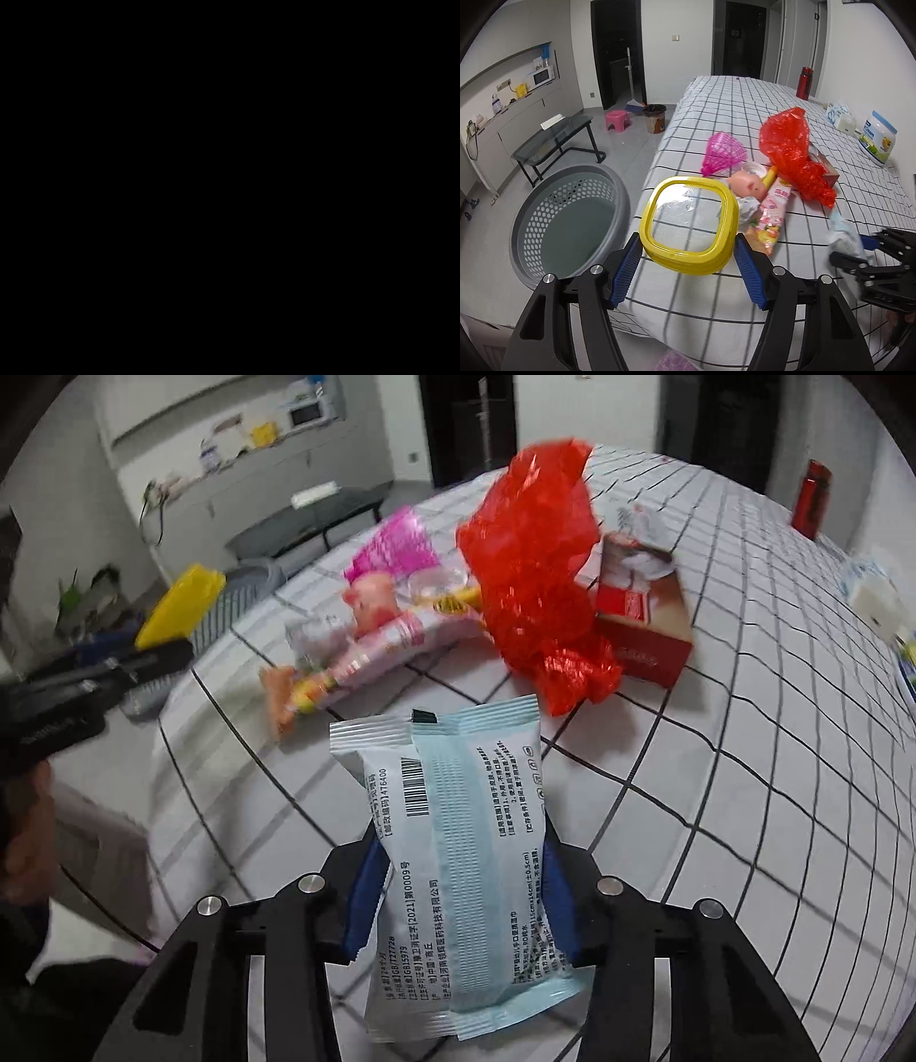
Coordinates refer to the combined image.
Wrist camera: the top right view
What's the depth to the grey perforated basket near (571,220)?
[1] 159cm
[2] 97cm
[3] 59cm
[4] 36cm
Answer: 4
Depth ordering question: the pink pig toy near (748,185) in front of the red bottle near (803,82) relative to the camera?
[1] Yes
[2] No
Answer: 1
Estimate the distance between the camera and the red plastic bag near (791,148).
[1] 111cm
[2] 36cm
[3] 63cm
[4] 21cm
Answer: 4
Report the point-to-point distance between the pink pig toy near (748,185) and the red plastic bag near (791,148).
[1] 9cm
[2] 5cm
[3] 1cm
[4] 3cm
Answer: 1
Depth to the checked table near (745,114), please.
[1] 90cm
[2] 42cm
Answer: 2
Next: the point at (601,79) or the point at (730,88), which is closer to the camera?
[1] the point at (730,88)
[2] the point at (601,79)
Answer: 1
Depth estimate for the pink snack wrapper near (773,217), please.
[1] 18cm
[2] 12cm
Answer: 1
